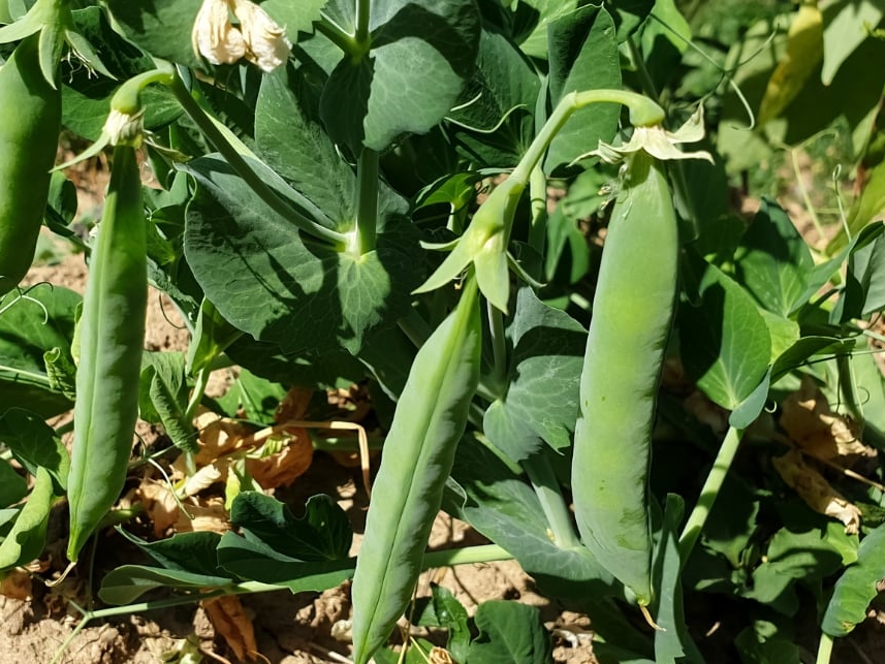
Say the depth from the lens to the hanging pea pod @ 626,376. 24.5cm.
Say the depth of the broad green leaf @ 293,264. 28.8cm.
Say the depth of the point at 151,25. 23.4cm.
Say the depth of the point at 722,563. 34.7cm.
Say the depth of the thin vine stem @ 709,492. 32.4cm.
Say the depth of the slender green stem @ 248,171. 25.7cm.
